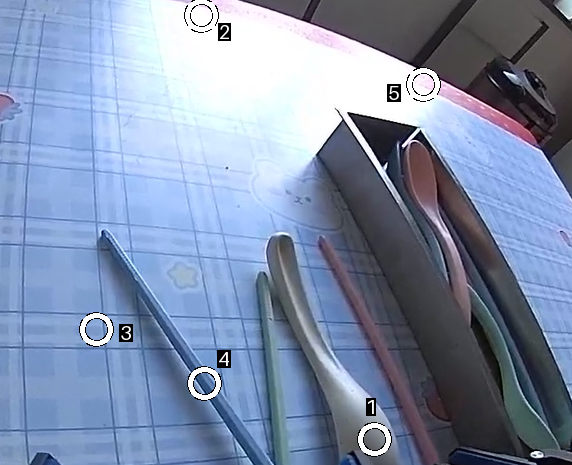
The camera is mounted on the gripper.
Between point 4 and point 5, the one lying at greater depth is point 5.
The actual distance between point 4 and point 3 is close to 5.1 centimeters.
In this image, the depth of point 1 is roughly 21.8 centimeters.
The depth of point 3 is 19.8 centimeters.
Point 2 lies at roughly 42.3 centimeters from the camera.
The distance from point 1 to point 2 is 37.3 centimeters.
